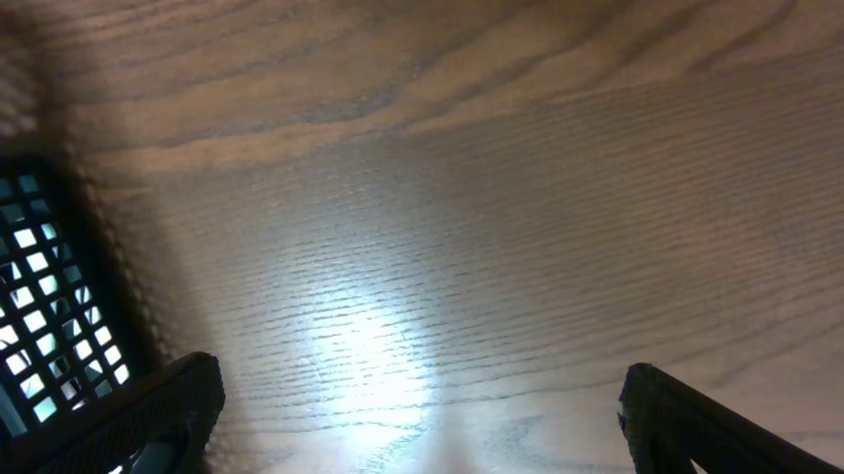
Gripper needs to go left or right to reach the black basket at 74,348?
1. right
2. left
2
Would the gripper still be short of the black basket at 74,348 after advancing 17 centimeters in the direction it points?
1. No
2. Yes
1
